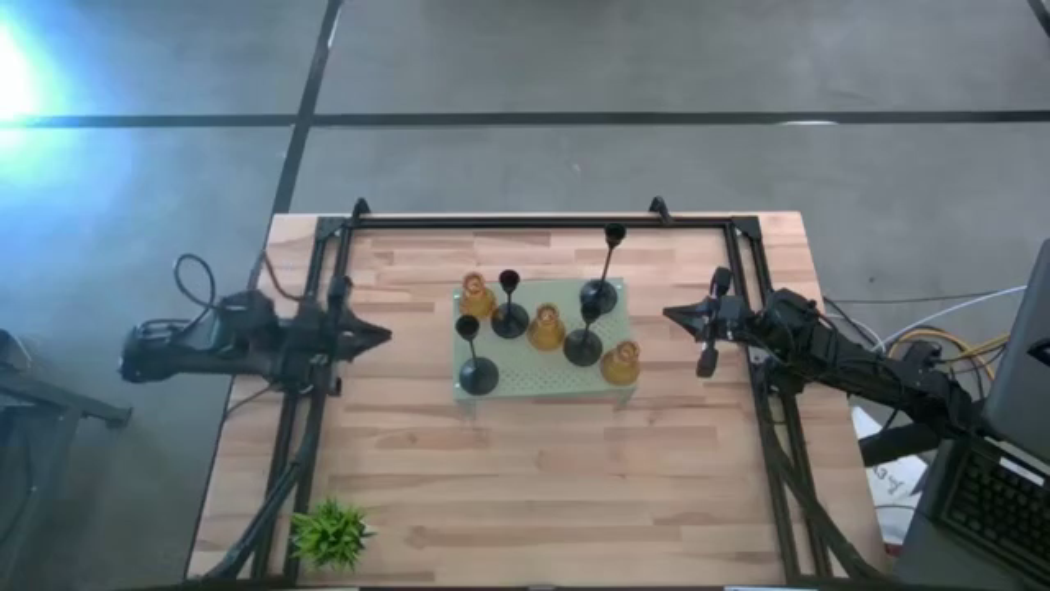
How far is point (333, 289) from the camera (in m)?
0.810
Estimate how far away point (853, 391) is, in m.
0.900
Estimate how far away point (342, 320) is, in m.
0.810
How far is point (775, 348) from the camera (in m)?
0.871
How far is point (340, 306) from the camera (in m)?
0.815
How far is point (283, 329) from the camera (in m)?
0.779
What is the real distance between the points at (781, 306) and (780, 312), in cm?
1.2
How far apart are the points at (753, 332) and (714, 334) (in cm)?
6.2
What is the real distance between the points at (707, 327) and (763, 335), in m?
0.088
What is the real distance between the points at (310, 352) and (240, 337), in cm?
9.8
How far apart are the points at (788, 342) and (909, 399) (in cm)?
22.7
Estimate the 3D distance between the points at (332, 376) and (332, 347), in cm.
4.8
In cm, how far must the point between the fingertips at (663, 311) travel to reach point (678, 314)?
2.7
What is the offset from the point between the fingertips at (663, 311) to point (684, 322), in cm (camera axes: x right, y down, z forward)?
3.1, 1.9, -2.1
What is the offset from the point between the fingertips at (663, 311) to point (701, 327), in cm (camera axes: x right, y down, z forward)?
5.1, 2.6, -4.7
